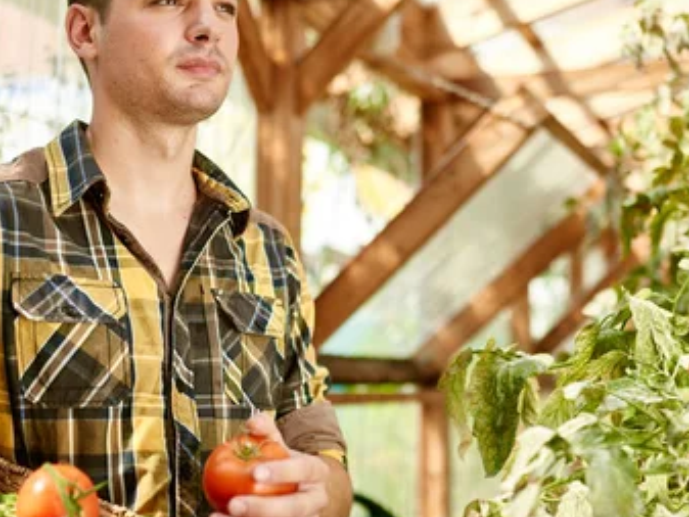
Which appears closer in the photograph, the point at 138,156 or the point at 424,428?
the point at 138,156

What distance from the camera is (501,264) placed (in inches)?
224

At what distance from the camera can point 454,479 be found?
619 centimetres

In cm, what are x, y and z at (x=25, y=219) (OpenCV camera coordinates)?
(-40, -5, 142)

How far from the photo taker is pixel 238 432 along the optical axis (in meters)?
1.53

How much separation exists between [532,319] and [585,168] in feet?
4.73

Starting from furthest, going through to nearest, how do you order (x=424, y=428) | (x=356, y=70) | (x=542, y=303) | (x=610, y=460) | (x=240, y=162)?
1. (x=542, y=303)
2. (x=424, y=428)
3. (x=356, y=70)
4. (x=240, y=162)
5. (x=610, y=460)

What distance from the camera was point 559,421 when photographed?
1472 mm

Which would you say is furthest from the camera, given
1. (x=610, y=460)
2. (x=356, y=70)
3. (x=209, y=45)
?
(x=356, y=70)

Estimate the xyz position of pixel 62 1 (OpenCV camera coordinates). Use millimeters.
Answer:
(-663, -605, 2647)

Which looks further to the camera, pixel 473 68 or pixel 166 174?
pixel 473 68

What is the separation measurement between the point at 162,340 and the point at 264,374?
18 cm

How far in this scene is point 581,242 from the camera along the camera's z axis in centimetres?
617

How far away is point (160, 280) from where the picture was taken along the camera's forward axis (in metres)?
1.51

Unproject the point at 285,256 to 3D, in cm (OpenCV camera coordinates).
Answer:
(-9, 0, 177)

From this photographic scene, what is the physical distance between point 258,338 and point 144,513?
0.30m

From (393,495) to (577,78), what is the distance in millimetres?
2206

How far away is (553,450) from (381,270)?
266 cm

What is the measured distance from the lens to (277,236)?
1.78 meters

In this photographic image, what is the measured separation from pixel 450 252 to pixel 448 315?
0.44m

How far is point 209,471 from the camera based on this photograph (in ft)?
4.13

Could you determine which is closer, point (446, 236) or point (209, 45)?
point (209, 45)

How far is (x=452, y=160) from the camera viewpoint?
4.20m
